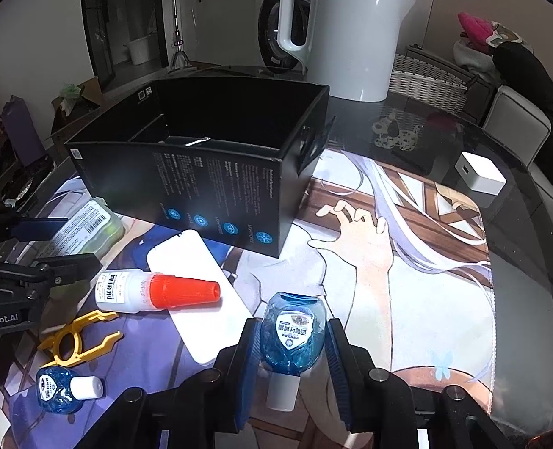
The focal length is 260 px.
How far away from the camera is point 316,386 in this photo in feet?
0.369

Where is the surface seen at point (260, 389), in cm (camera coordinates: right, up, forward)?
(-0.9, -8.2, 11.1)

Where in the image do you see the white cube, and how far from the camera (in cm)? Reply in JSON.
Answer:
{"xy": [482, 177], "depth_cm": 21.7}

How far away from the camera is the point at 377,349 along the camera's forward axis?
0.409 feet

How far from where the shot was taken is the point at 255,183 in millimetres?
123

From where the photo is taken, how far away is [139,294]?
4.81 inches

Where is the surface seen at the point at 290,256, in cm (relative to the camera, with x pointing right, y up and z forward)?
(0.9, -2.1, 16.6)

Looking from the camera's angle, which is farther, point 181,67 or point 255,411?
point 181,67

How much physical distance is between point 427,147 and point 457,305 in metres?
0.219

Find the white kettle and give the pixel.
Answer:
[347,33]

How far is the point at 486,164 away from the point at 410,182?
0.424 ft

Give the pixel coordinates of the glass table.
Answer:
[542,290]

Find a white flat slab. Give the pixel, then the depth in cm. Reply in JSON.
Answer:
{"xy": [204, 331], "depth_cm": 12.9}

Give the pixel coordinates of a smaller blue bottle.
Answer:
(62, 388)

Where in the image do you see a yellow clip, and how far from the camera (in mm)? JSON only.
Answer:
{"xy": [77, 337], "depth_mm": 116}

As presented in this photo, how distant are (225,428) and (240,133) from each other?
234 mm

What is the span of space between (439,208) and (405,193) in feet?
0.115

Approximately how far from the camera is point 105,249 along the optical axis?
163mm

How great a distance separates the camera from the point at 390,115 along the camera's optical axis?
0.333 meters

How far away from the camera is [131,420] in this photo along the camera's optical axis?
48mm

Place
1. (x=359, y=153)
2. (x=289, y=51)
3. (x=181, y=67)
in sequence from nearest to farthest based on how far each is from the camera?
(x=359, y=153) → (x=289, y=51) → (x=181, y=67)

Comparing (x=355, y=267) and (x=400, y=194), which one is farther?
(x=400, y=194)

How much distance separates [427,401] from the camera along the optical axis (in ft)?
0.185
